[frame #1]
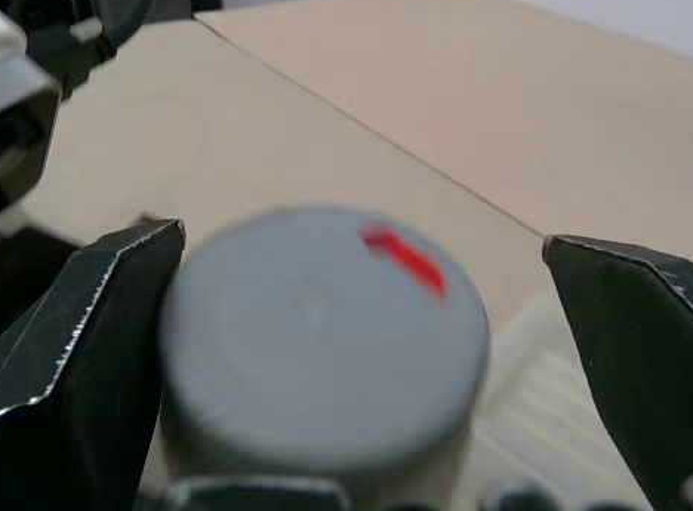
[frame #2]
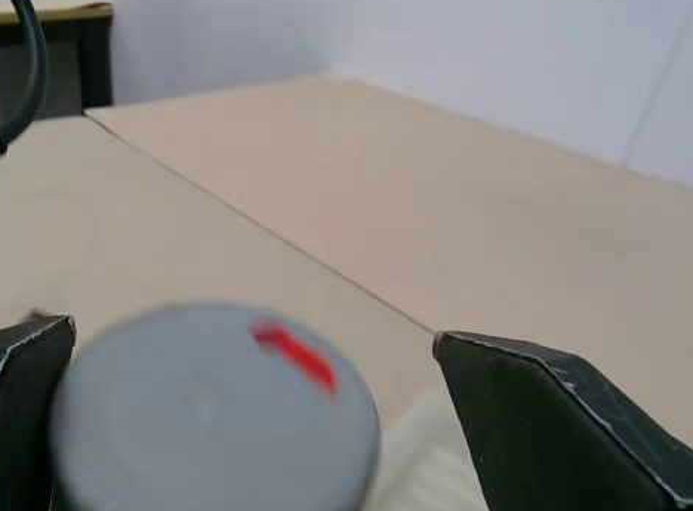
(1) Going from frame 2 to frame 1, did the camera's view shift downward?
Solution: yes
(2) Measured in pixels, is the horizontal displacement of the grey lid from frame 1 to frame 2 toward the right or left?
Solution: left
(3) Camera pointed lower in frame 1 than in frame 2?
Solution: yes
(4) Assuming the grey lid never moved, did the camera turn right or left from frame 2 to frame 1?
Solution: left
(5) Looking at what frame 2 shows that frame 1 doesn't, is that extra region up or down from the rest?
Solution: up
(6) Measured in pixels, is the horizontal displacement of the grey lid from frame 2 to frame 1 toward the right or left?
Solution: right
